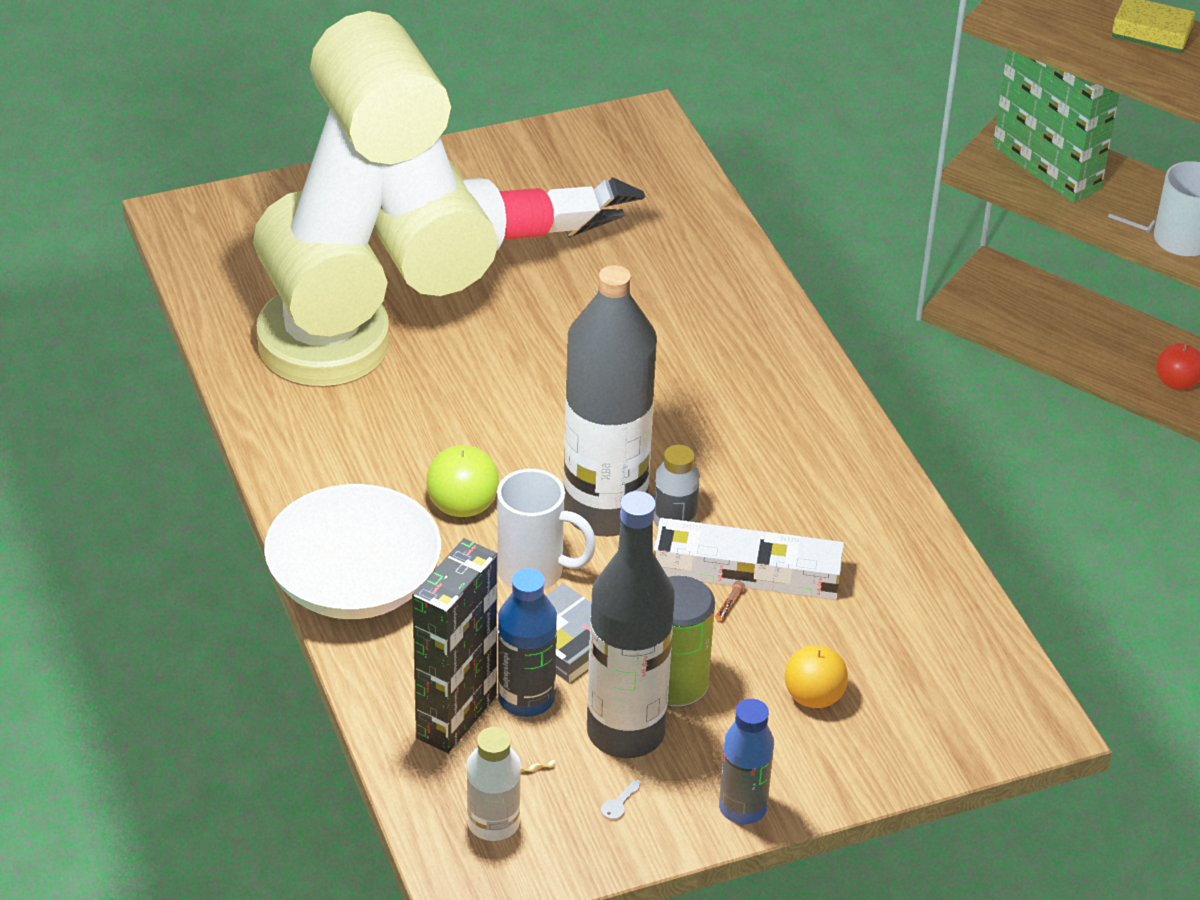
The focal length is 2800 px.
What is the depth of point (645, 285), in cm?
316.9
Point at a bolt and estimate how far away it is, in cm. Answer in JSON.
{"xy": [730, 600], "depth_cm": 280.0}
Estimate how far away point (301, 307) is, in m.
2.95
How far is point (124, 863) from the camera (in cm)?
346.0
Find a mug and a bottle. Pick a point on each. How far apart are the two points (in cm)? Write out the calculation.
Mug: pixel (536, 527), depth ≈ 275.1 cm
Bottle: pixel (677, 486), depth ≈ 283.5 cm
Difference in the image plane ≈ 14.6 cm
Depth difference = 283.5 - 275.1 = 8.4 cm
Straight-line distance = √(difference in the image plane² + depth difference²) = √(14.6² + 8.4²) = 16.8 cm
